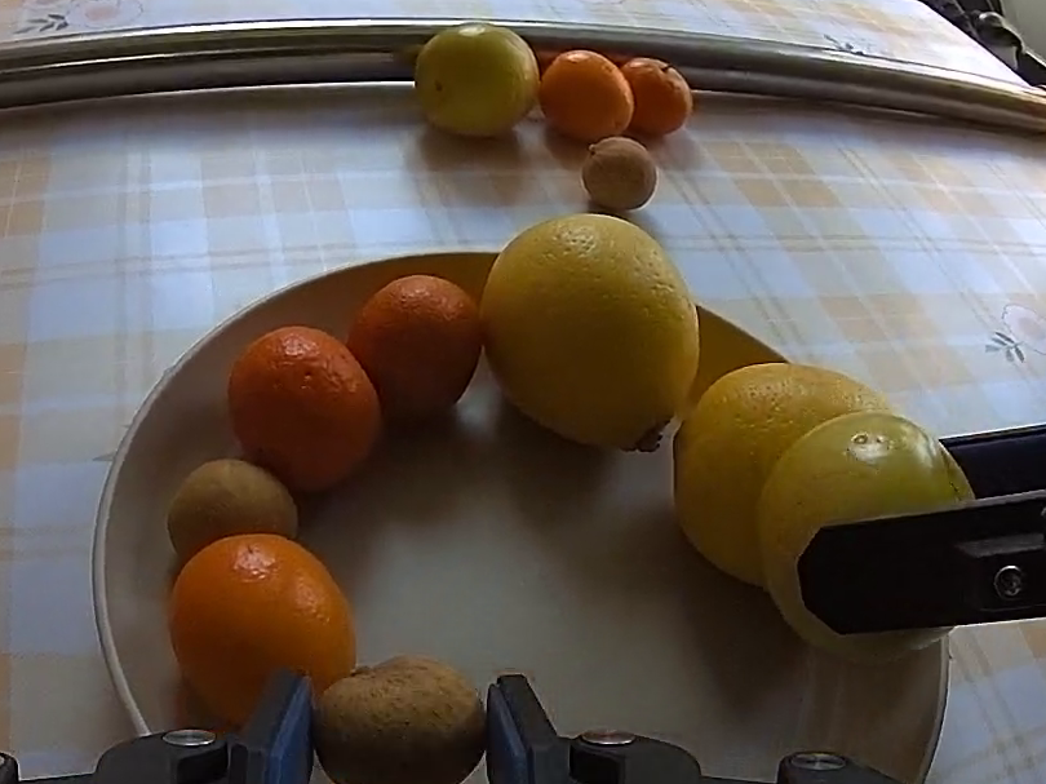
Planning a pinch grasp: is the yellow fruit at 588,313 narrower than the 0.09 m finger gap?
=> yes
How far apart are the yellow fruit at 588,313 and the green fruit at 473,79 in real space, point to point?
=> 0.157 m
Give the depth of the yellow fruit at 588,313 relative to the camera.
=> 0.229 m
